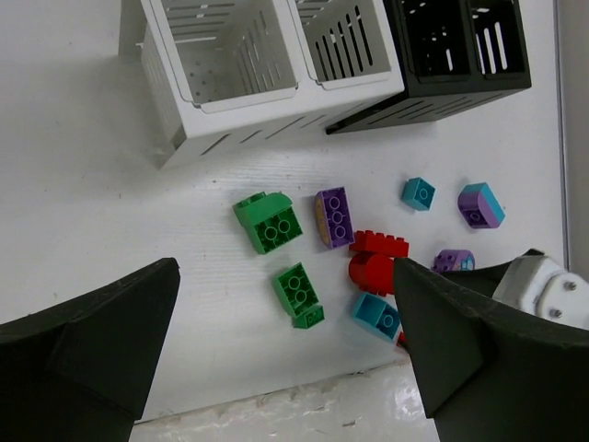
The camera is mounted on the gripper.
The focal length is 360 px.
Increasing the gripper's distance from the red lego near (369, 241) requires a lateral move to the left.
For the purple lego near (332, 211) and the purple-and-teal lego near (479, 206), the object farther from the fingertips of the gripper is the purple-and-teal lego.
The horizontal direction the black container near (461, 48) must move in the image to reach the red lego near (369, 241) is left.
